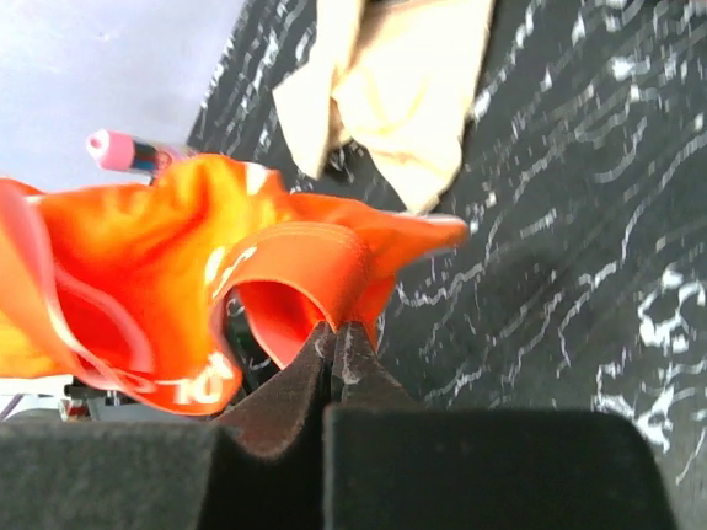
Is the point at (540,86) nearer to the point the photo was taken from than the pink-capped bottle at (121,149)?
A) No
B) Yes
B) Yes

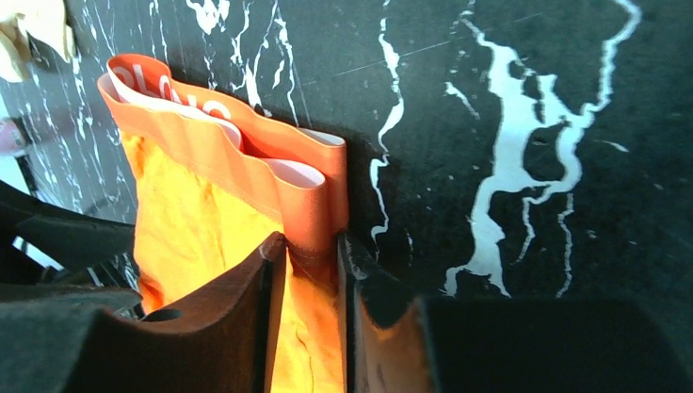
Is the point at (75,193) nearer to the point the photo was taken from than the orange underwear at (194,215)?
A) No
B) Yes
A) No

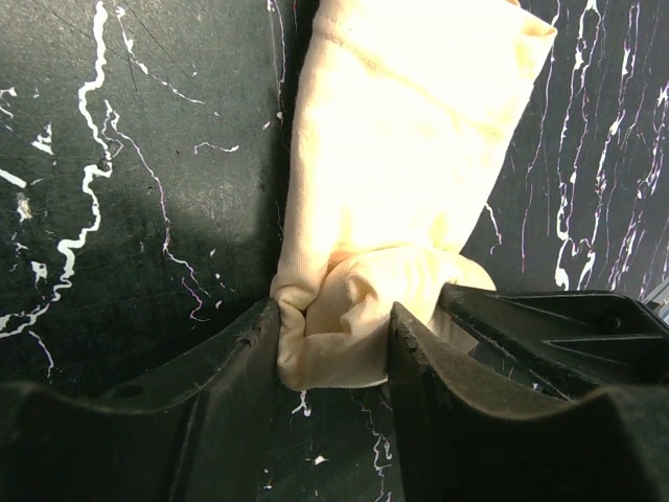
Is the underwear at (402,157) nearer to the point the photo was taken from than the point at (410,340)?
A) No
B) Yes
A) No

